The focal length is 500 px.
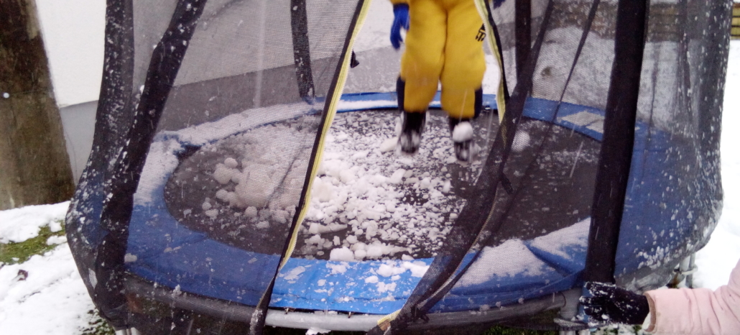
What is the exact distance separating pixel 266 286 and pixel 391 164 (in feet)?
3.62

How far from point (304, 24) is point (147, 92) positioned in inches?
14.3

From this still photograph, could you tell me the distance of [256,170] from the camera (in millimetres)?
1033

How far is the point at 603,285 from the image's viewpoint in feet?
3.41

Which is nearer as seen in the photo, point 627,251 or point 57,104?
point 627,251

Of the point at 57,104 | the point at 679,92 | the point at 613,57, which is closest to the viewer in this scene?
the point at 613,57

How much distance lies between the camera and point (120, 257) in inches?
44.5

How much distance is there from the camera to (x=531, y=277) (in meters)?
1.07

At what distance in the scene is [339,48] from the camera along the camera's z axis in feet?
3.14

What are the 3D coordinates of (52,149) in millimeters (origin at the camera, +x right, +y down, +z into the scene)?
(-1463, -84, 2309)

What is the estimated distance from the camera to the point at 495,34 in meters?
1.07

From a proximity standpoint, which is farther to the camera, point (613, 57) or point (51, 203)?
point (51, 203)

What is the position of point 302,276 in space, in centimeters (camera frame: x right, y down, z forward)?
(-16, 26, 119)

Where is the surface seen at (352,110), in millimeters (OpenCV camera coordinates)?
(-100, -324, 2836)

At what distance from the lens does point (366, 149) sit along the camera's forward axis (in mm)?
2277

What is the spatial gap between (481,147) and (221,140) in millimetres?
1356

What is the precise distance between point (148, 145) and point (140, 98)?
0.34ft

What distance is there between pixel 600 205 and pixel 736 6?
4546 millimetres

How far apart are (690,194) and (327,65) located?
94 centimetres

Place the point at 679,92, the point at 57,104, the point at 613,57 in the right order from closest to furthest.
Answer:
the point at 613,57 < the point at 679,92 < the point at 57,104

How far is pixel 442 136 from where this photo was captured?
7.93ft

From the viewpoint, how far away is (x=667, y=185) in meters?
1.14

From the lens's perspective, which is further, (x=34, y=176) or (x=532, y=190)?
(x=34, y=176)
